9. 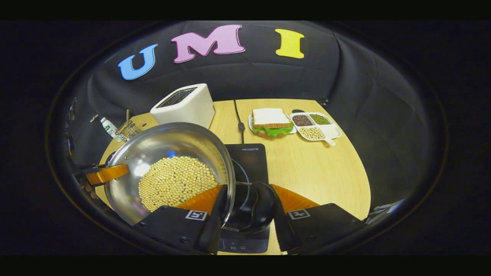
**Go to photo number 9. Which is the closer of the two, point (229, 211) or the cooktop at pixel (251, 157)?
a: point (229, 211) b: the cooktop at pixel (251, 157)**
a

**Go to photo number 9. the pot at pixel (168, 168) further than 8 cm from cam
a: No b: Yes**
b

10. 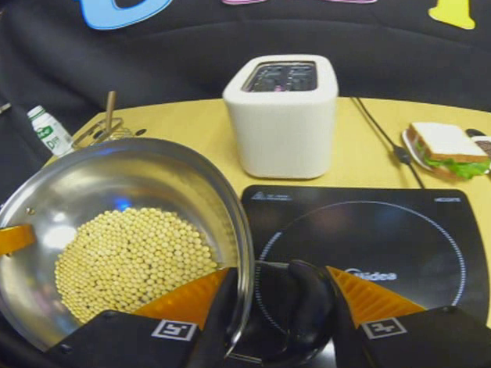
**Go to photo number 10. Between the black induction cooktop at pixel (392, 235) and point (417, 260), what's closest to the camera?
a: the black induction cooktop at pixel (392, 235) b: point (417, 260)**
b

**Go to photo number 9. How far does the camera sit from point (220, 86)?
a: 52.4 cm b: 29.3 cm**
a

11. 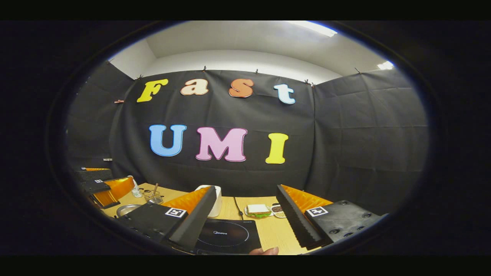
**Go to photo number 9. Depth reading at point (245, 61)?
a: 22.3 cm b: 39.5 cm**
b

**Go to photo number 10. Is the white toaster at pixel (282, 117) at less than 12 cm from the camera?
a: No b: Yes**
a

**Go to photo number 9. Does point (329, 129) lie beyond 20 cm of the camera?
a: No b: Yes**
b

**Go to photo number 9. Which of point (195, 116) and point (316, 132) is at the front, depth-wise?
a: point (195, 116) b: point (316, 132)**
a

